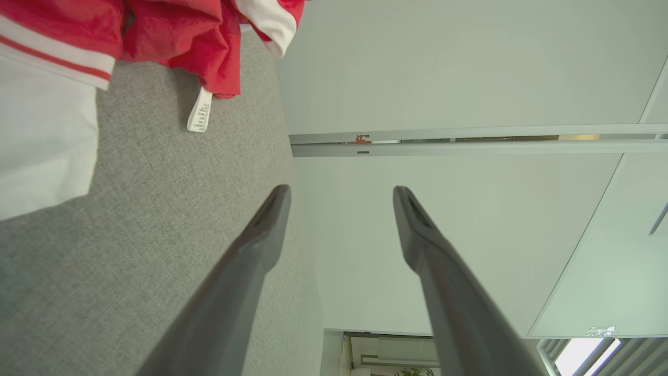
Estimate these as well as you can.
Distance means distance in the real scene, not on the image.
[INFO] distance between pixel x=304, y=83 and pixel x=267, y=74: 14.6 inches
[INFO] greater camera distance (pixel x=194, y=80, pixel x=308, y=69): Pixel x=308, y=69
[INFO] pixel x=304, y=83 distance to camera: 26.7 inches
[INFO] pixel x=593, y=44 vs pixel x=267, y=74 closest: Pixel x=267, y=74
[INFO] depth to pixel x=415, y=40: 23.6 inches
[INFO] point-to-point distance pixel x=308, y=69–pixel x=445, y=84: 13.8 inches
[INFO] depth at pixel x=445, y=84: 25.3 inches
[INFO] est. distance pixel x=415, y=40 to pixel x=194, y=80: 22.4 inches
